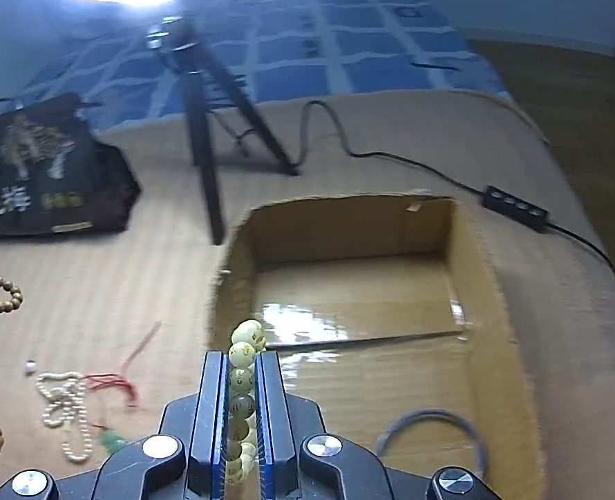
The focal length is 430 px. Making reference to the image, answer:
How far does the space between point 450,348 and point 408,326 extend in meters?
0.036

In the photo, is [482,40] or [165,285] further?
[482,40]

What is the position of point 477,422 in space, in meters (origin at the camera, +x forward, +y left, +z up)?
(0.248, -0.115, -0.110)

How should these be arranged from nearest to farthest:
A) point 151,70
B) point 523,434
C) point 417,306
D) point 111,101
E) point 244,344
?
point 244,344 < point 523,434 < point 417,306 < point 111,101 < point 151,70

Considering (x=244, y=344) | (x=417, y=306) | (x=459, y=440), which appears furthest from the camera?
(x=417, y=306)

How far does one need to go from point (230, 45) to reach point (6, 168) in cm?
53.5

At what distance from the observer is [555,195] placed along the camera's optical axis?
0.397m

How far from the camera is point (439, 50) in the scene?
674 mm

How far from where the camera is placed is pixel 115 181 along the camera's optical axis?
1.261 feet

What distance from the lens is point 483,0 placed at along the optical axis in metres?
1.365

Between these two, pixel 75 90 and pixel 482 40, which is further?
pixel 482 40

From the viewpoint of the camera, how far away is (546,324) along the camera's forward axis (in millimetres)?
297

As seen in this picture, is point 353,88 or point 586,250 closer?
point 586,250

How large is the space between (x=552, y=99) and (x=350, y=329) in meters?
1.290

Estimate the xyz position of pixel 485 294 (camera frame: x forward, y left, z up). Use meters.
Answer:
(0.263, -0.118, -0.029)

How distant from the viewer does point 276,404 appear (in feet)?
0.306

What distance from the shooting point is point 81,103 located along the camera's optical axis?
1.064 ft

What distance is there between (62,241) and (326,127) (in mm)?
331

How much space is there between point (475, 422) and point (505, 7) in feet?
5.616

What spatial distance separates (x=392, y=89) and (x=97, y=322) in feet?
1.586

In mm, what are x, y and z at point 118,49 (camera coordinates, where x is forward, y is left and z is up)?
(844, 425, 475)

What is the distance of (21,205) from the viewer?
0.381 meters

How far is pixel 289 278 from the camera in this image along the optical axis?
13.27 inches
